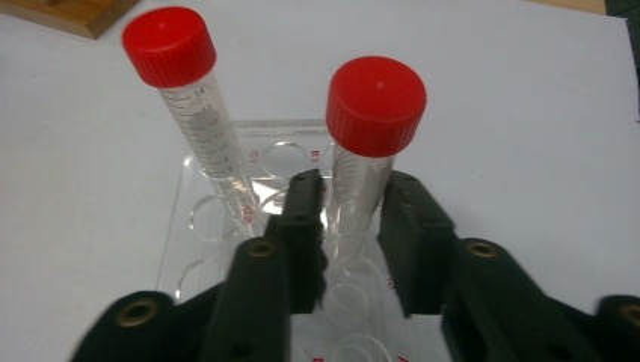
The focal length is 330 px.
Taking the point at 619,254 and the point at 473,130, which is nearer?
the point at 619,254

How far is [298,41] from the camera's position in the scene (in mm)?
273

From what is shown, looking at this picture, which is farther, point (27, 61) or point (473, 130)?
point (27, 61)

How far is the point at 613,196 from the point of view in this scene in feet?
0.651

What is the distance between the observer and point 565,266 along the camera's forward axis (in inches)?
6.97

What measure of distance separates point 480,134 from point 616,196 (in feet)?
0.281

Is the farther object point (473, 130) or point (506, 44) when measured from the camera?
point (506, 44)

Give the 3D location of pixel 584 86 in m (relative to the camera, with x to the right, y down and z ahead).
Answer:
(0.200, -0.071, 0.246)

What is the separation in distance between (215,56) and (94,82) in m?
0.221

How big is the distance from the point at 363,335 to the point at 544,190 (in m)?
0.142

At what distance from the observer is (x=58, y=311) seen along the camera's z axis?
16.5cm

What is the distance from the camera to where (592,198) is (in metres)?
0.198

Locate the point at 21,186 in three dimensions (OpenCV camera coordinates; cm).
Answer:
(-18.5, 0.4, 20.2)

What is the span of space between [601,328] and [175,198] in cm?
19.7

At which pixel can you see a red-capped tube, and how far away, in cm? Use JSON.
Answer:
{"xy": [376, 113], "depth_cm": 5.4}

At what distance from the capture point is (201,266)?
177 millimetres

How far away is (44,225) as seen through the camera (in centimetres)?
18.9

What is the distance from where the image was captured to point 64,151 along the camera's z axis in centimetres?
21.6
